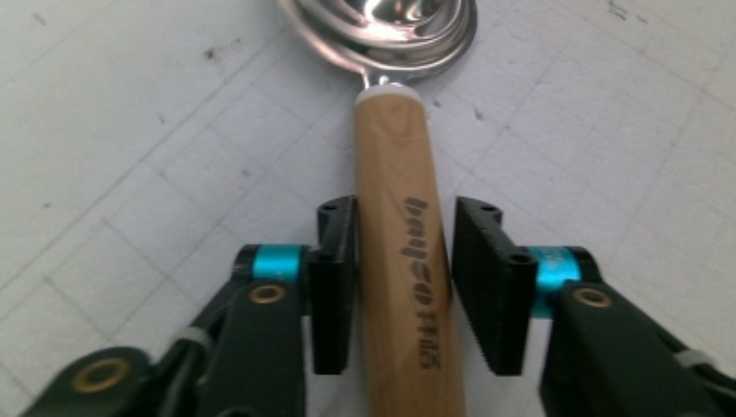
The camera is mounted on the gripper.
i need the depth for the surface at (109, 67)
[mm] About 128mm.
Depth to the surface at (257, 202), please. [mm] About 116mm.
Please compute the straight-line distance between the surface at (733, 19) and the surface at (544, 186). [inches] About 4.3in.
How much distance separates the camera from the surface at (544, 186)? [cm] About 12.3cm.
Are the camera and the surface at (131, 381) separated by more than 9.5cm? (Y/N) N.
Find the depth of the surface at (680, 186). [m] About 0.126m.
